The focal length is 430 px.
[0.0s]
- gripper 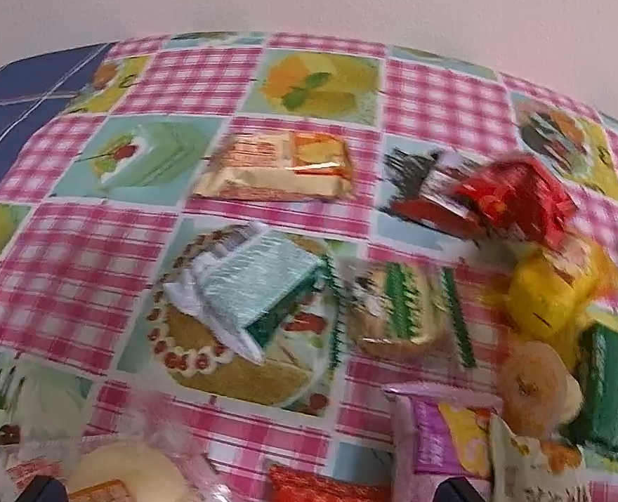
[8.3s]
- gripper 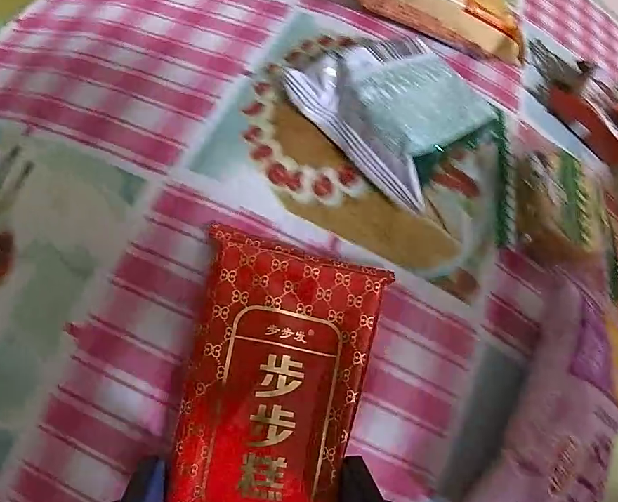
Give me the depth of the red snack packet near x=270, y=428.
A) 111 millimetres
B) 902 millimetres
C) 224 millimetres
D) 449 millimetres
A
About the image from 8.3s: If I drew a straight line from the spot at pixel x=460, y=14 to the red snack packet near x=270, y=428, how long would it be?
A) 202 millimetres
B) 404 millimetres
A
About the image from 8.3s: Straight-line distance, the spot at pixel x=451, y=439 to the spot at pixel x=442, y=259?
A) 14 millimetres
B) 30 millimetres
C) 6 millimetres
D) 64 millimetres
D
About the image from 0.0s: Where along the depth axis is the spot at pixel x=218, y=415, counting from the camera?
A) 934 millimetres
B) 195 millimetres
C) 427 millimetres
B
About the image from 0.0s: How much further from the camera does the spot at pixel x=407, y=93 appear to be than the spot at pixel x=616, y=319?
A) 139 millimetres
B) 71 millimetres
A
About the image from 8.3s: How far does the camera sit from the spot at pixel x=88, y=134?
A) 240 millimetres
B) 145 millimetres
B
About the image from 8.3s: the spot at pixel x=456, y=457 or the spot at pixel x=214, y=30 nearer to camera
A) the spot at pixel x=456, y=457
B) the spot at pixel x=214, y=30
A
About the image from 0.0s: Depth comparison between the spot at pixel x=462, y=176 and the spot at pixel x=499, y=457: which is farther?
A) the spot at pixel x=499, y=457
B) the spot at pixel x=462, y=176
B
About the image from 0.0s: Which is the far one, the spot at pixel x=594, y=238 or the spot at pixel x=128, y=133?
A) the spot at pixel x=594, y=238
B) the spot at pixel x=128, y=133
B
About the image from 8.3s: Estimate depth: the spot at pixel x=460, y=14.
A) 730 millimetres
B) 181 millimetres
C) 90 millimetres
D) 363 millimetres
B
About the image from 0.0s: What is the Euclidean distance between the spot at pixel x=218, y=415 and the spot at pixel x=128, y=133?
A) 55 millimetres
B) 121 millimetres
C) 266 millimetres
C
